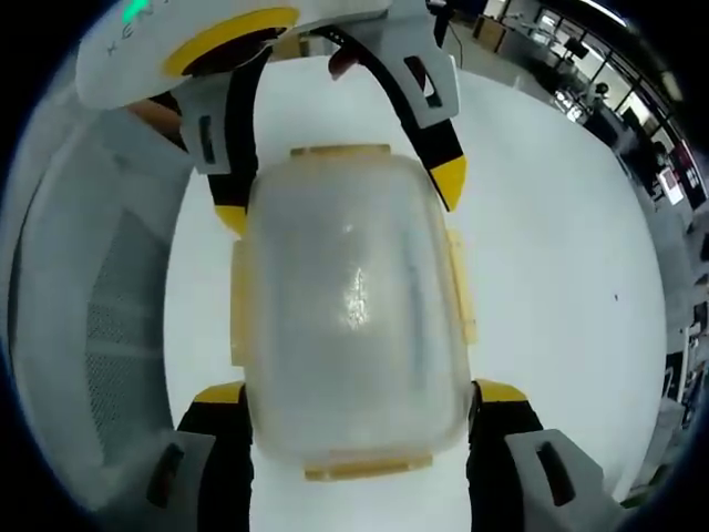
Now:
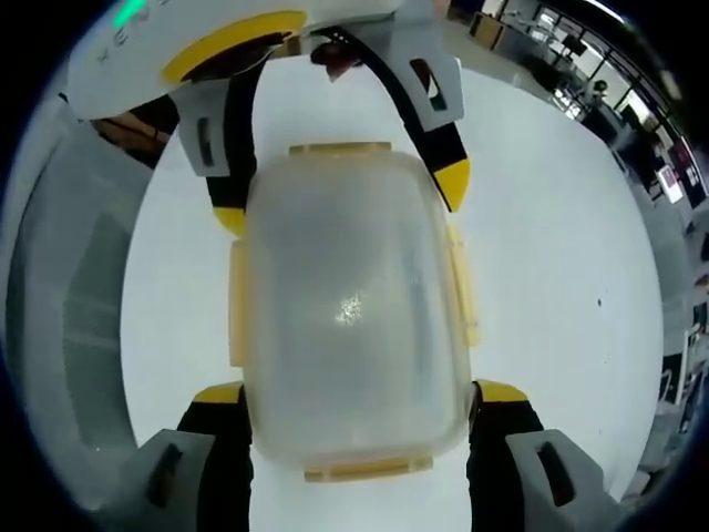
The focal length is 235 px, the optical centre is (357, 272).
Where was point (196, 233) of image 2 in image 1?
hidden
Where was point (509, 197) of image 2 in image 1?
[548, 206]
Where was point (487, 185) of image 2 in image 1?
[533, 195]
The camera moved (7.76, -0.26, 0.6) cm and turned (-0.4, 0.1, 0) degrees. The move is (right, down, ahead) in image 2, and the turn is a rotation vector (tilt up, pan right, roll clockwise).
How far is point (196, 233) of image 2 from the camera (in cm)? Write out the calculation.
In image 1: hidden, so can't triangulate
Depth by eye ≈ 18.1 cm
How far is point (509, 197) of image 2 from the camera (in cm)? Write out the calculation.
In image 1: (548, 206)
Lens distortion: too large to triangulate
Depth by eye ≈ 21.3 cm
